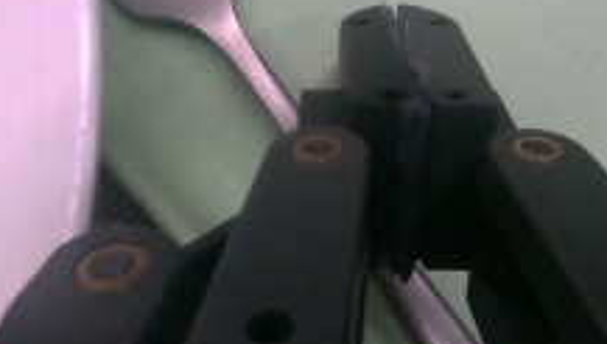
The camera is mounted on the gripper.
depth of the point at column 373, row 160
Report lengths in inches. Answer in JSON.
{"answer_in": 3.3}

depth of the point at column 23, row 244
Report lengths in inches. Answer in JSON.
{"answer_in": 2.9}

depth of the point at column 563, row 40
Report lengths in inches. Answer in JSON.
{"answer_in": 4.4}

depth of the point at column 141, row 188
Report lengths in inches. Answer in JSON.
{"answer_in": 4.1}

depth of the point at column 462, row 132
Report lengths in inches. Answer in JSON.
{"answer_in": 3.2}

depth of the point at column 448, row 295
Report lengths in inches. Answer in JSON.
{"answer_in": 4.1}

